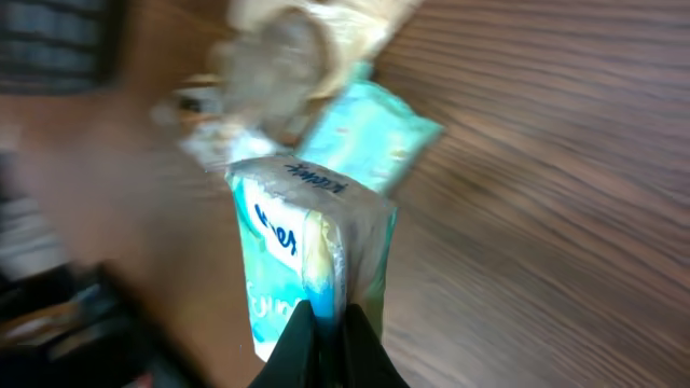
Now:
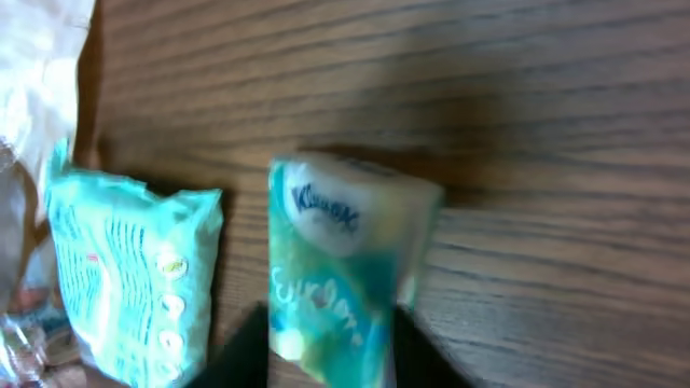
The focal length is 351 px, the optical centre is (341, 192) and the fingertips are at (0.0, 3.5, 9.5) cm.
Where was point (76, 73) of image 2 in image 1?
[387, 25]
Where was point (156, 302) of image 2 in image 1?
[371, 168]
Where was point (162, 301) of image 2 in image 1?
[372, 168]
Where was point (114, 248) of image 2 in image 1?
[368, 129]
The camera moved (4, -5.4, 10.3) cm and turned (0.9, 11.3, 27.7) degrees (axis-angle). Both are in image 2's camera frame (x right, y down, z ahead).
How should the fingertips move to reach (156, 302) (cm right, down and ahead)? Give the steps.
Same point in image 1: (371, 168)
Lens distortion: small
Corrected for the turn = (371, 168) rotated by (-0.9, -11.3, -27.7) degrees = (291, 178)
Parallax in x = 291 − 156 = 135 px
Pixels from centre = 291 − 341 = -50 px
Depth = (focal length × move right − pixels from centre × move ahead) / parallax = (351 × 4 − (-50) × 10.3) / 135 = (1404 − (-515)) / 135 = 1919 / 135 = 14.2 cm
Right of the camera = (x − centre x) × depth / focal length = (156 − 341) × 14.2 / 351 = -7.5 cm
Down from the camera = (y − centre y) × depth / focal length = (302 − 192) × 14.2 / 351 = 4.5 cm
Offset = (right, down, depth) − fingertips = (-7.5, 4.5, 14.2) − (0.0, 3.5, 9.5) = (-7.5, 1.0, 4.7) cm
Would the fingertips close on that exact spot? no
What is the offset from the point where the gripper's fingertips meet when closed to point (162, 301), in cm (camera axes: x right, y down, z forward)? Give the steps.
Same point in image 1: (372, 168)
Lens distortion: small
Corrected for the turn = (372, 168) rotated by (-0.9, -11.3, -27.7) degrees = (292, 178)
Parallax in x = 292 − 162 = 130 px
Pixels from centre = 292 − 341 = -49 px
Depth = (focal length × move right − pixels from centre × move ahead) / parallax = (351 × 4 − (-49) × 10.3) / 130 = (1404 − (-504.7)) / 130 = 1908.7 / 130 = 14.7 cm
Right of the camera ≈ -7.7 cm
Down from the camera ≈ 4.6 cm
Offset = (right, down, depth) − fingertips = (-7.7, 4.6, 14.7) − (0.0, 3.5, 9.5) = (-7.7, 1.1, 5.2) cm
Would the fingertips close on that exact spot? no
